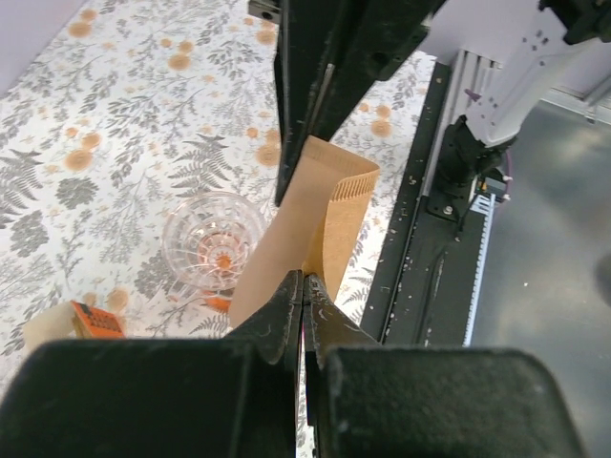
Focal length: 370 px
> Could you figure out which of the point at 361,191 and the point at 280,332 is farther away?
the point at 361,191
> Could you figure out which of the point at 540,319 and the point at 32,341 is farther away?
the point at 540,319
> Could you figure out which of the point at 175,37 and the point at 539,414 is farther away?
the point at 175,37
